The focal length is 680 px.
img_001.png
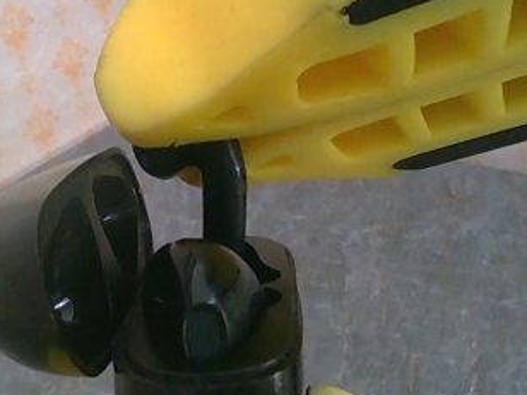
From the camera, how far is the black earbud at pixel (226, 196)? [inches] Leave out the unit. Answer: 3.7
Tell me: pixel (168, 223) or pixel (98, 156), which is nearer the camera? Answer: pixel (98, 156)
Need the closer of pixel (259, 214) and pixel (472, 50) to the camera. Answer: pixel (472, 50)
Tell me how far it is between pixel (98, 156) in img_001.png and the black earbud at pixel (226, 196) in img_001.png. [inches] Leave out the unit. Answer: 0.7
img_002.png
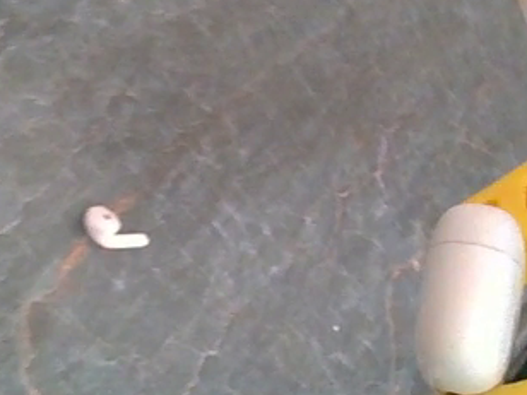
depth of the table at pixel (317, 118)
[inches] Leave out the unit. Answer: 16.8
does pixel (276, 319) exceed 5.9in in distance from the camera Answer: Yes.
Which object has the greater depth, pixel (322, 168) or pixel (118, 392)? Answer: pixel (322, 168)
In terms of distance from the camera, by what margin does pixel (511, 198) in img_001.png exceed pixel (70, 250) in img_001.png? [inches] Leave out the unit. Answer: 22.7
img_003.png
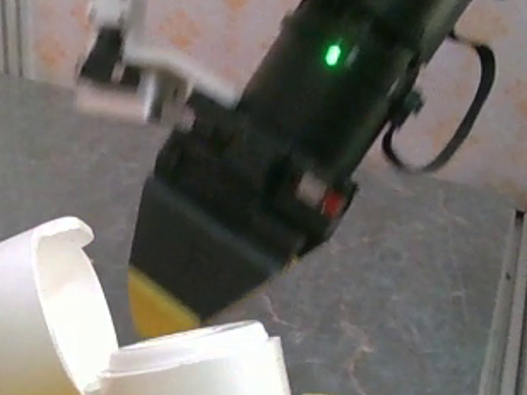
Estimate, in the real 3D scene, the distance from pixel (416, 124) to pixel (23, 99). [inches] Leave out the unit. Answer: 19.3
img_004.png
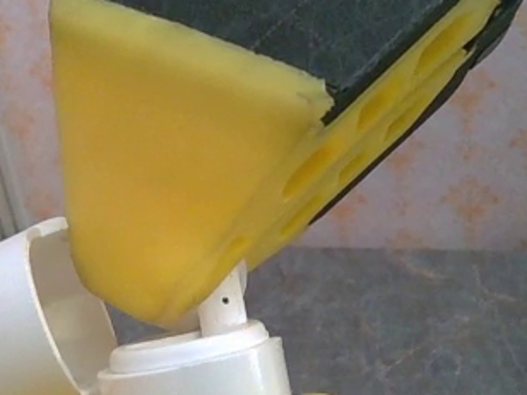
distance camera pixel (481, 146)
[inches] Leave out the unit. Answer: 28.3
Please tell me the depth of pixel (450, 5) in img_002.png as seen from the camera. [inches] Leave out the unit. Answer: 23.1
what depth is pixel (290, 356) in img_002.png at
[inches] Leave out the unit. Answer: 14.4
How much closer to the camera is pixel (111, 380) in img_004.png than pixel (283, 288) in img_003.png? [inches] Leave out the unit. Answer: 17.6
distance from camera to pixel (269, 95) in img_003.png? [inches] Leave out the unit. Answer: 10.2
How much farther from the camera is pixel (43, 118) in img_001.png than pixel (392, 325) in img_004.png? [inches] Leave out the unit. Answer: 7.7
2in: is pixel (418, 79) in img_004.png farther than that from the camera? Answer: Yes.
